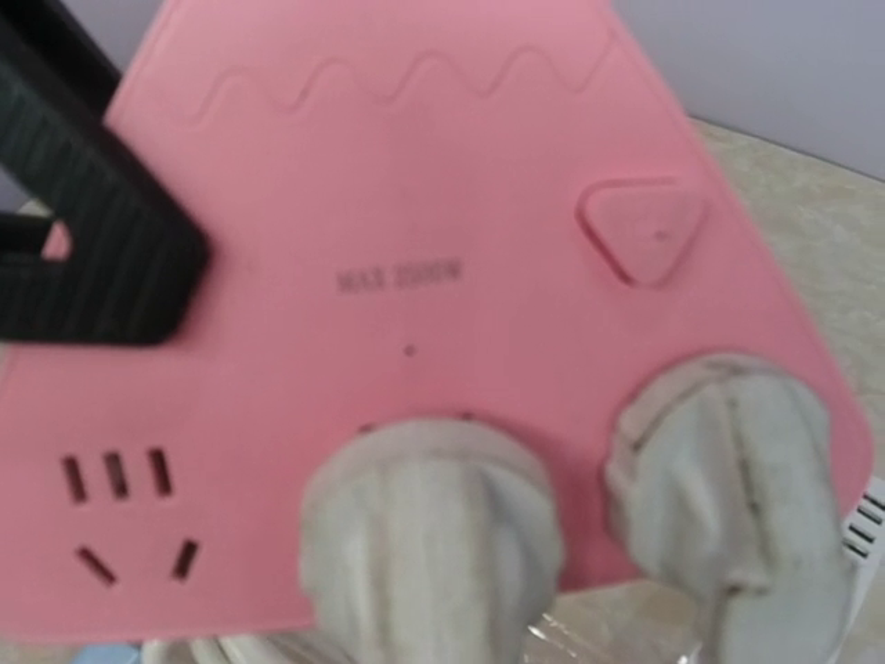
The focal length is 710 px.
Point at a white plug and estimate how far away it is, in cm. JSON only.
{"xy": [432, 540], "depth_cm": 7.7}
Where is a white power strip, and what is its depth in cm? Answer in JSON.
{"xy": [864, 524], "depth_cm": 28.4}
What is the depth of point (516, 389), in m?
0.092
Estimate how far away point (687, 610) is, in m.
0.295
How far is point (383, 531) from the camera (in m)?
0.078
